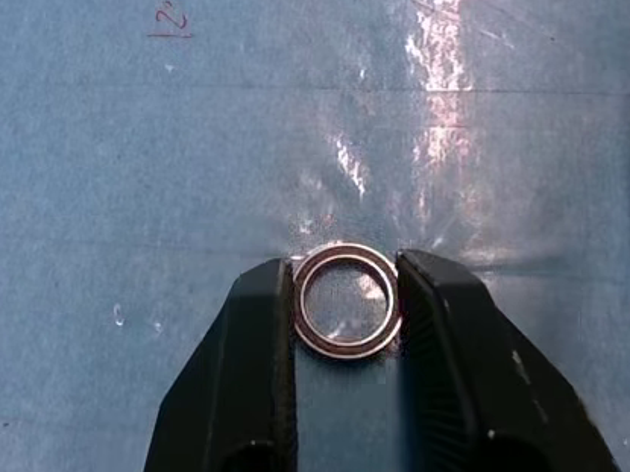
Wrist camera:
Quick one: depth of pixel (76, 415)? around 4 inches
What's the distance from my viewpoint to pixel (346, 190)? around 5 inches
What's the camera depth reading for pixel (448, 119)? around 5 inches
Looking at this photo, what's the depth of pixel (339, 114)? around 5 inches
Give me the range from the camera to pixel (620, 93). around 5 inches
Out of pixel (214, 427) and pixel (257, 257), which is closer in? pixel (214, 427)
how far is pixel (620, 93) from pixel (346, 190) in real life around 2 inches
